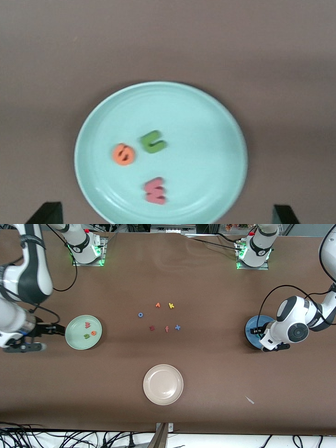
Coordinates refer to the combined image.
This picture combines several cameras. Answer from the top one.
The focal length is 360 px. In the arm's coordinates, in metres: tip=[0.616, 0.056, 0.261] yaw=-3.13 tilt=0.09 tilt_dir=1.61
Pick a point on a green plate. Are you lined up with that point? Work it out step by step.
Green plate: at (201, 137)
Spot straight below the gripper: (181, 91)
Offset right in the picture: about 0.022 m
Offset up in the picture: about -0.060 m
Picture right, in the arm's axes = (cos(yaw), sin(yaw)) = (cos(-3.13), sin(-3.13)) = (-1.000, -0.012)
Picture up, in the arm's axes = (-sin(yaw), cos(yaw)) = (0.012, -1.000)
Move = offset right * picture right + offset up * picture up = 0.022 * (-1.000, -0.012) + (-0.060) * (0.012, -1.000) = (-0.023, 0.060) m
Target = tip + move = (0.616, 0.056) + (-0.023, 0.060) = (0.593, 0.116) m
Length of the move = sqrt((-0.023)^2 + 0.060^2) = 0.064 m
Lined up (within 0.02 m)? 0.064 >= 0.02, so no
